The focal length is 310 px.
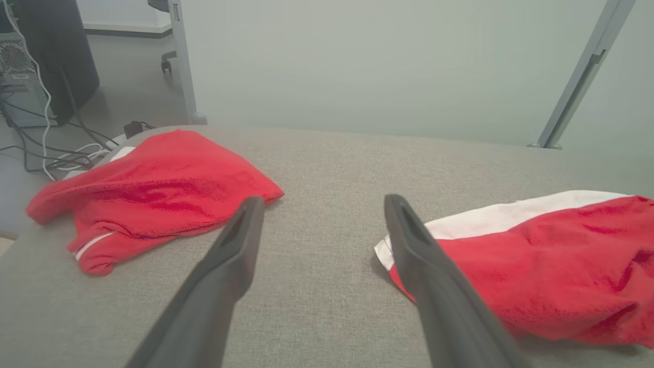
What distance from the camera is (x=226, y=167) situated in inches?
12.61

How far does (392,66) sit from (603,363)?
0.68 metres

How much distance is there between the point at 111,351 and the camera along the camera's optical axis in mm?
214

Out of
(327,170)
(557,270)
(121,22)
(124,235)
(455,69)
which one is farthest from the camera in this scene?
(121,22)

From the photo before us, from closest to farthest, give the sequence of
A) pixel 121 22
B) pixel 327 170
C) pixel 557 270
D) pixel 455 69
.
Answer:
1. pixel 557 270
2. pixel 327 170
3. pixel 455 69
4. pixel 121 22

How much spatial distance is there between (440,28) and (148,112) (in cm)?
141.4

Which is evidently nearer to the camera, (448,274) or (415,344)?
(448,274)

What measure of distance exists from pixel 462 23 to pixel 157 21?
292.2cm

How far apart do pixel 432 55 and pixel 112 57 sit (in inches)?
94.25

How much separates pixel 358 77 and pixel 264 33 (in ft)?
0.81

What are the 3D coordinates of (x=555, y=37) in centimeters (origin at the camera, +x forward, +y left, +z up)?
(70.5, -55.0, 35.4)

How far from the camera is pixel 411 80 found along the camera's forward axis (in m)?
0.77

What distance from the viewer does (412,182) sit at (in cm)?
39.4

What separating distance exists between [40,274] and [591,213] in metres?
0.51

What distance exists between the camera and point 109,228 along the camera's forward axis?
270 mm

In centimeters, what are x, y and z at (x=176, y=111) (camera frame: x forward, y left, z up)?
(154.6, 76.7, 36.8)

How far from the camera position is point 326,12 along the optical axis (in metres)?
0.68

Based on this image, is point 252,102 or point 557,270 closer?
point 557,270

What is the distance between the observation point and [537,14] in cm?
67.7

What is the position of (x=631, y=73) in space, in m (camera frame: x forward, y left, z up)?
(0.750, -0.796, 0.290)

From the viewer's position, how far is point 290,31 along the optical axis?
70.3 cm

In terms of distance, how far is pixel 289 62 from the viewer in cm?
74.4

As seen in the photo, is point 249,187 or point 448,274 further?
point 249,187
